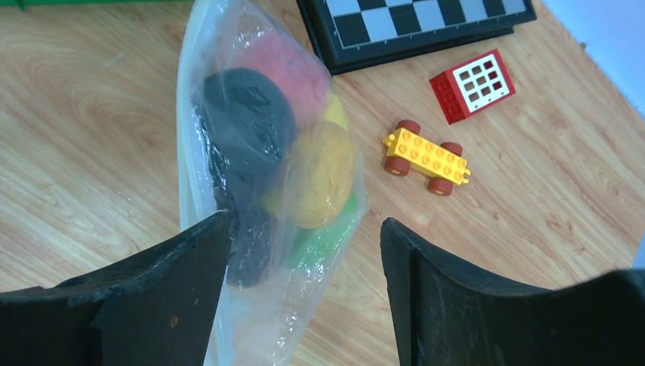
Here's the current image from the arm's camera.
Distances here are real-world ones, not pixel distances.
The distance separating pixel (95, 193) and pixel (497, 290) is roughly 329 mm.
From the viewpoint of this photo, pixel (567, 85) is 518 mm away.
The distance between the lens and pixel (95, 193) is 293 mm.
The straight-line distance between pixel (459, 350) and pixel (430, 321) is 16 mm.
